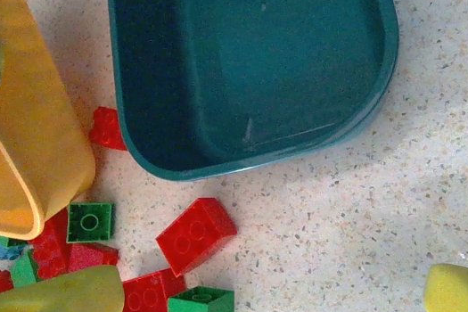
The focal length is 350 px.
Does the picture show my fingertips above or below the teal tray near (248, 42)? Below.
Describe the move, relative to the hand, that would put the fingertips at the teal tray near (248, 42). Left by 16 mm, up by 32 mm, forward by 193 mm.
